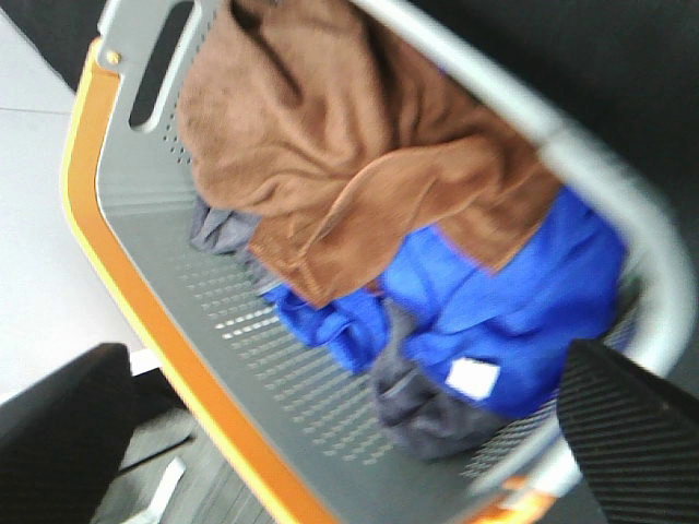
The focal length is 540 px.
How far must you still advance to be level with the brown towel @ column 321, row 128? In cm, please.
27.1 cm in the pointing direction.
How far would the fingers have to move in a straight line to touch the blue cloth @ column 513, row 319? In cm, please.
Around 22.6 cm to the blue cloth @ column 513, row 319.
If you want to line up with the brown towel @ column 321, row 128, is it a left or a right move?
Left, judging by the image.
